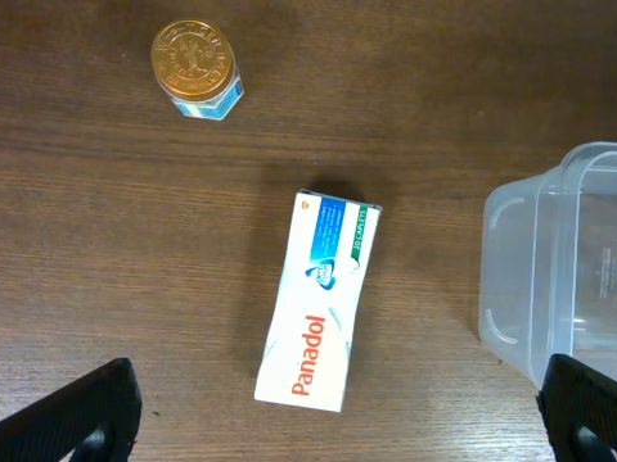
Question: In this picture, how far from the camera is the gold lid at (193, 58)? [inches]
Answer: 8.1 inches

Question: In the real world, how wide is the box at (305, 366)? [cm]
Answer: 4.5 centimetres

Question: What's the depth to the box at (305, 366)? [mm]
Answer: 235 millimetres

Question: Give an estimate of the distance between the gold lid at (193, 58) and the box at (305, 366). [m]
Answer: 0.173 metres

